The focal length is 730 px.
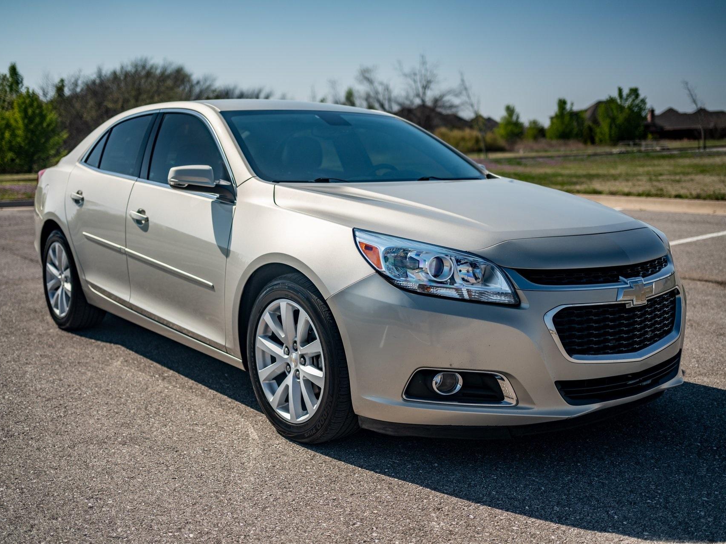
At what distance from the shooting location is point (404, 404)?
10.0 ft

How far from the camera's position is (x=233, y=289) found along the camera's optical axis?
3.68m

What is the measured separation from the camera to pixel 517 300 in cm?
292

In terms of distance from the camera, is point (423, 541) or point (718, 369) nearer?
point (423, 541)

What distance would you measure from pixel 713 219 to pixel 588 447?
10344mm

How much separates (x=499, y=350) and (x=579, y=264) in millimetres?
493

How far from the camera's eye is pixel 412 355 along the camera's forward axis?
297cm

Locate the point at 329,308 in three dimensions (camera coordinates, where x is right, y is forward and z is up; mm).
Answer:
(-147, 3176, -157)

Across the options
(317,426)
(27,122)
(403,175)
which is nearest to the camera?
(317,426)

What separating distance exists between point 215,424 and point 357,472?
0.93m

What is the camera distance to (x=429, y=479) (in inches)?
122

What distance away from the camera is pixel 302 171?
4035mm

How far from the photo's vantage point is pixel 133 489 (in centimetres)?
301

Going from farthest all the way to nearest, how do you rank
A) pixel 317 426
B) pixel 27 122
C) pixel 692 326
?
pixel 27 122 → pixel 692 326 → pixel 317 426

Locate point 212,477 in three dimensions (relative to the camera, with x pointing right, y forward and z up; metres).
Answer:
(-0.65, 3.13, -0.88)

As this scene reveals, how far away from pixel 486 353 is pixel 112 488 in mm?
1638

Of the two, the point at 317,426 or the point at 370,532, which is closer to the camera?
the point at 370,532

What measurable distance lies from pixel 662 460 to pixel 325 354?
1563mm

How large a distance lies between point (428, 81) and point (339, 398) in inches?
2970

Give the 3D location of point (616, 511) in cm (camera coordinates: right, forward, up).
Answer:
(97, 281, -91)

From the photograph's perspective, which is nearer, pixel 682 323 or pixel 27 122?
pixel 682 323

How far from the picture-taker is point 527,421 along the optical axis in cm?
300

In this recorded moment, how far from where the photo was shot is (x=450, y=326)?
2919 millimetres
